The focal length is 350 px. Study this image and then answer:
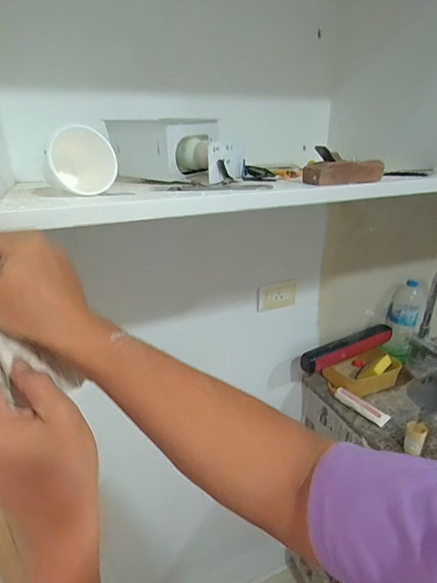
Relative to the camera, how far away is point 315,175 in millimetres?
496

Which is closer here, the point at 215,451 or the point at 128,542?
the point at 215,451

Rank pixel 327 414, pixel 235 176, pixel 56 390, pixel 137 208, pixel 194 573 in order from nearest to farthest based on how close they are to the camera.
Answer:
pixel 56 390, pixel 137 208, pixel 235 176, pixel 327 414, pixel 194 573

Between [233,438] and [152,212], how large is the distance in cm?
24.5

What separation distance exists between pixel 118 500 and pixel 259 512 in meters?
1.39

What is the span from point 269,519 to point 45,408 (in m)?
0.21

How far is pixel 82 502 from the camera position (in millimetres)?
244

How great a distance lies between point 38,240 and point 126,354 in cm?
12.4

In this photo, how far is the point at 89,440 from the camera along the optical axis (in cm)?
27.0

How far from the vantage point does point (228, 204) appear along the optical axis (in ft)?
1.39

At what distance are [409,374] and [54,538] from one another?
3.869ft

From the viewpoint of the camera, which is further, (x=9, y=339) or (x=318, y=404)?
(x=318, y=404)

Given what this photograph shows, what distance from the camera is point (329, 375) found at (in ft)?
3.57

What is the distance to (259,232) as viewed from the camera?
0.87 m

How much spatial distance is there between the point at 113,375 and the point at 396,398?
99.0cm

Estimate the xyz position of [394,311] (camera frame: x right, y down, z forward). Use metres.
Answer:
(0.588, 0.067, 1.172)

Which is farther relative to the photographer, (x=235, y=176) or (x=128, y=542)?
(x=128, y=542)

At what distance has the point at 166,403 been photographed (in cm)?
29.5

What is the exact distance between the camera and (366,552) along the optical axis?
0.23 meters

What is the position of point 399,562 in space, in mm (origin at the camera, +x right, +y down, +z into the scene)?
(113, 169, 219)

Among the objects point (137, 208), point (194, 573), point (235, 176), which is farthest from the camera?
point (194, 573)

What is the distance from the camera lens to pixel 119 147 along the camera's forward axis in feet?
1.83

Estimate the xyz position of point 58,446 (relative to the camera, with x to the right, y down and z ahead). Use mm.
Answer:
(-113, 109, 247)
